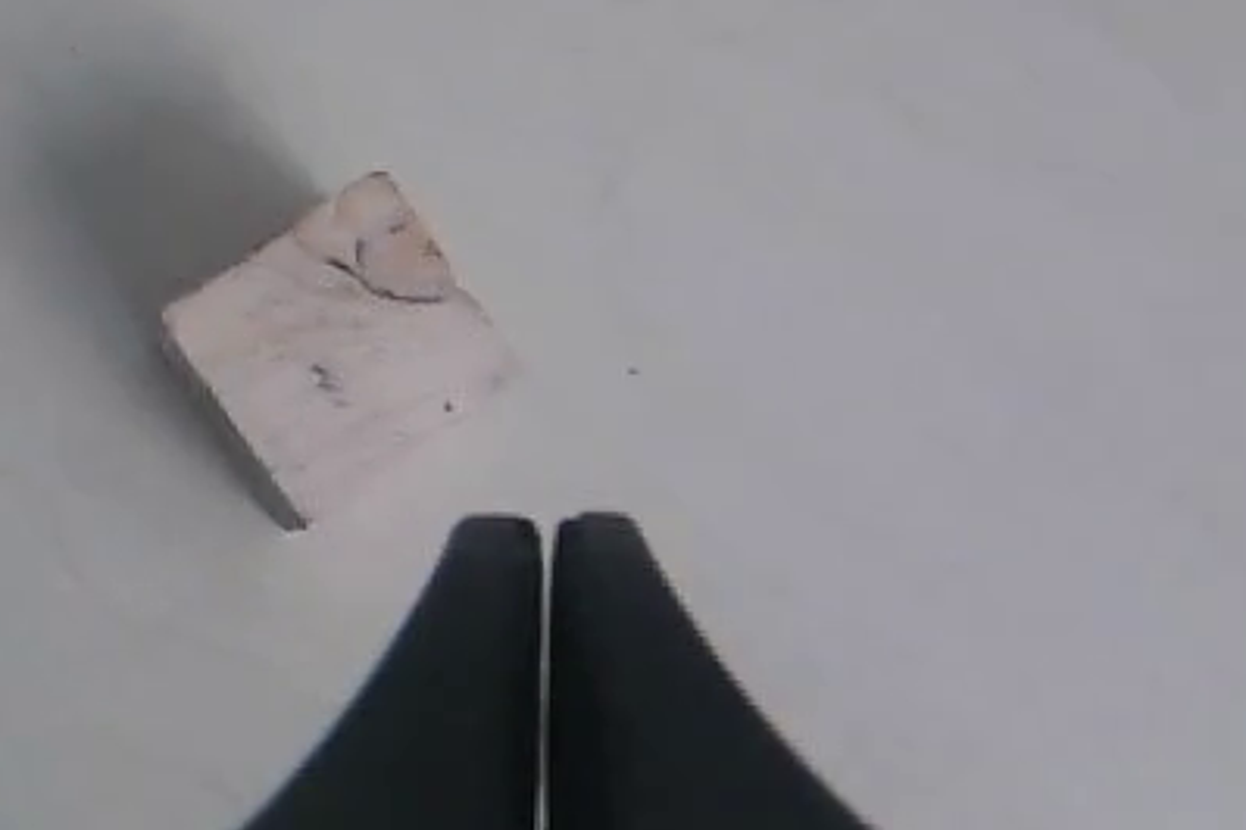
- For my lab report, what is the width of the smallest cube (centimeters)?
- 3.9 cm
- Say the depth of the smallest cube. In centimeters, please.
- Roughly 22.2 cm.
